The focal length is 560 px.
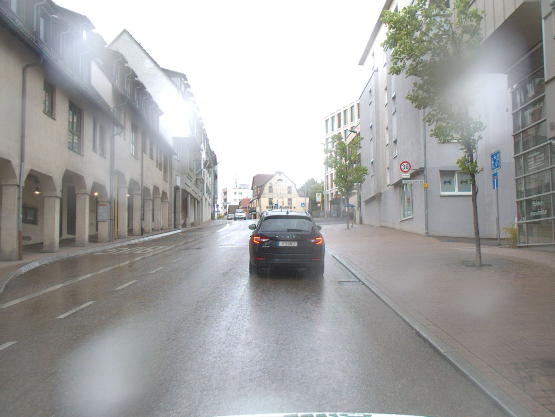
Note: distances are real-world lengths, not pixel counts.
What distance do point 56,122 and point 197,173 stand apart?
3350 centimetres

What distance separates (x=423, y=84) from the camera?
45.0 ft

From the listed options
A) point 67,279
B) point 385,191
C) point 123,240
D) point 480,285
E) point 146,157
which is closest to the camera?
point 480,285

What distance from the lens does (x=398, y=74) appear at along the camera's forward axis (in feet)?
47.5

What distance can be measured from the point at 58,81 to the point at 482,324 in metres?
19.3

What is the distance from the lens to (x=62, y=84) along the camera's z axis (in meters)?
22.3

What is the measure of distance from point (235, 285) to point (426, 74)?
7060 mm

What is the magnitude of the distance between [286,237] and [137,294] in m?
3.28

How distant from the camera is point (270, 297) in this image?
9.97 m

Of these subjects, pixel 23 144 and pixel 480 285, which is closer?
pixel 480 285

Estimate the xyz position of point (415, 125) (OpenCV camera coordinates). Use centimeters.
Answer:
(762, -433, 3055)

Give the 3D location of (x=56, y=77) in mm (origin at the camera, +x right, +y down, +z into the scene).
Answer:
(-8410, -4738, 21615)

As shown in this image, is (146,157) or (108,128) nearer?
(108,128)

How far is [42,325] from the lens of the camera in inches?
320

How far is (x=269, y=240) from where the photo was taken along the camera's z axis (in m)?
12.2

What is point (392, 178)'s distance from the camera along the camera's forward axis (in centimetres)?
3658

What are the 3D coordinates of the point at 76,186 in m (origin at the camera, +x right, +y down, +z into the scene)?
(-10.21, -1.05, 28.83)

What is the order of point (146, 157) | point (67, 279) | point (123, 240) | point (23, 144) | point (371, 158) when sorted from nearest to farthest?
point (67, 279) < point (23, 144) < point (123, 240) < point (146, 157) < point (371, 158)

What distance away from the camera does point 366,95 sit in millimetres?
46419

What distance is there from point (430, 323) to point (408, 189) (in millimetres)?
28000

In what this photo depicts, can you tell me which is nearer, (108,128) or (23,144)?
(23,144)

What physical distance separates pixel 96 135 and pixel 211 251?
939 cm

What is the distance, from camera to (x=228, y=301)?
31.1 ft
